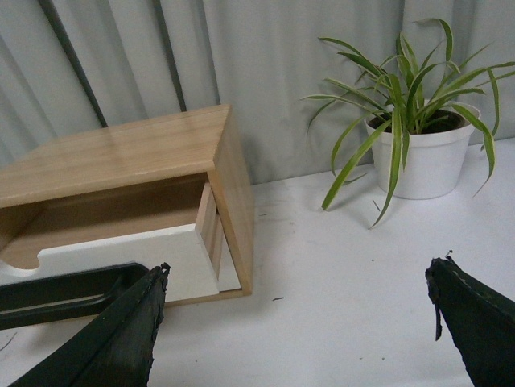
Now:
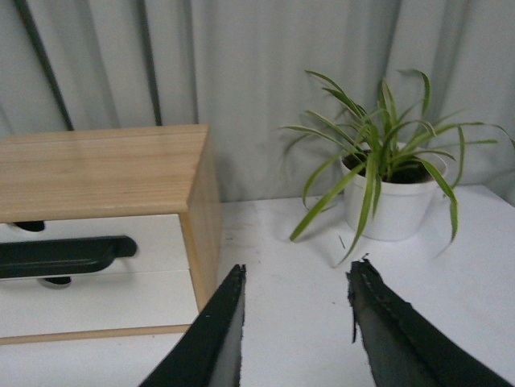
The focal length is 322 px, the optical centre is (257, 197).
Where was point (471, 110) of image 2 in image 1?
[501, 52]
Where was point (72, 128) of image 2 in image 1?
[106, 125]
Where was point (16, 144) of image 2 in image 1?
[59, 144]
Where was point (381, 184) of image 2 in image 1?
[410, 137]
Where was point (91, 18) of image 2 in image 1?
[112, 18]
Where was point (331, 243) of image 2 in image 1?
[365, 207]
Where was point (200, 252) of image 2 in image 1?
[232, 213]
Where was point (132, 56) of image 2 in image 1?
[152, 48]
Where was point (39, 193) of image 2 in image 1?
[80, 172]
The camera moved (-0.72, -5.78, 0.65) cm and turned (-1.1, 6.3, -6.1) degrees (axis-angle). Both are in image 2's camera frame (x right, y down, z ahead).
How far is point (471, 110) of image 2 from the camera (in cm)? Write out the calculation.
In image 1: (501, 52)
Lens distortion: small
Without the rotation = (501, 52) rotated by (1.1, -6.3, 6.1) degrees = (464, 79)
Disparity in y = 79 - 110 = -31 px
Pixels from centre = 79 - 197 = -118 px
Depth = (focal length * move down - pixels from centre * move ahead) / disparity = (322 * (-5.78) - (-118) * 0.65) / (-31) = (-1861.16 - (-76.7)) / (-31) = -1784.46 / (-31) = 57.6 cm
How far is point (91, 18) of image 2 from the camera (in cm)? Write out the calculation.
In image 1: (112, 18)
Lens distortion: small
Without the rotation = (112, 18) rotated by (1.1, -6.3, 6.1) degrees = (87, -18)
Disparity in y = -18 - 18 = -36 px
Pixels from centre = -18 - 197 = -215 px
Depth = (focal length * move down - pixels from centre * move ahead) / disparity = (322 * (-5.78) - (-215) * 0.65) / (-36) = (-1861.16 - (-139.75)) / (-36) = -1721.41 / (-36) = 47.8 cm
